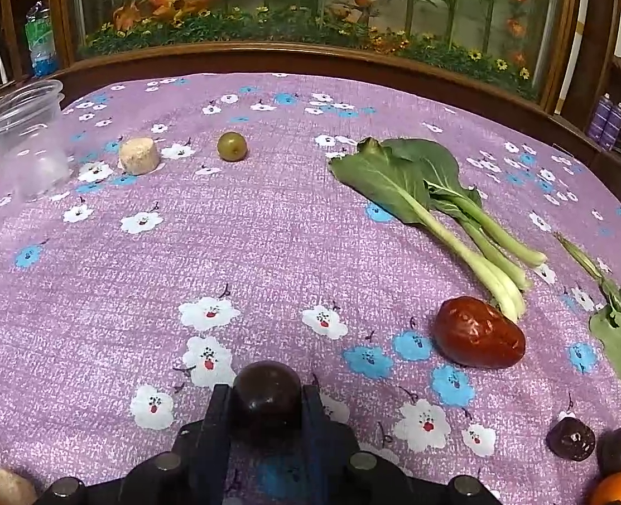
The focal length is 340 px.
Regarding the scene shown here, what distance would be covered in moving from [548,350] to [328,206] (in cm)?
16.3

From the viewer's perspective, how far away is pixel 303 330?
0.486 ft

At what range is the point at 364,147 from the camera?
246mm

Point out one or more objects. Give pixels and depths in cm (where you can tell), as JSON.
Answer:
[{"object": "dark round plum", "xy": [267, 393], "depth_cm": 10.3}, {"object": "wrinkled dark date", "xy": [571, 438]}, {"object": "red jujube", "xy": [479, 332], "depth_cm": 13.1}, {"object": "clear plastic cup", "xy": [27, 139]}, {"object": "small green fruit", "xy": [232, 145], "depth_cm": 25.4}]

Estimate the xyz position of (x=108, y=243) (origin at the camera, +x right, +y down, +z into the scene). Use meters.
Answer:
(-0.118, -0.009, 0.178)

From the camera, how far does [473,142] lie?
38.8 centimetres

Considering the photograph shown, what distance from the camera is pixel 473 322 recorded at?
13.3 cm

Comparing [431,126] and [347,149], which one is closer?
[347,149]

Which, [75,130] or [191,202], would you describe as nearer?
[191,202]

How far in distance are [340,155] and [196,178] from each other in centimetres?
12.4

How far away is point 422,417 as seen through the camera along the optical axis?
0.122 metres

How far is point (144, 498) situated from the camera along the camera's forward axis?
5.3cm

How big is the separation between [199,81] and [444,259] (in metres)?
0.415

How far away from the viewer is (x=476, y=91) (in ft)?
3.317

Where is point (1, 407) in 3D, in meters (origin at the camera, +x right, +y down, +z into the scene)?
(-0.135, 0.063, 0.093)

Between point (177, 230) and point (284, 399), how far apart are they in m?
0.128

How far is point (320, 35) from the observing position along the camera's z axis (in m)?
0.988
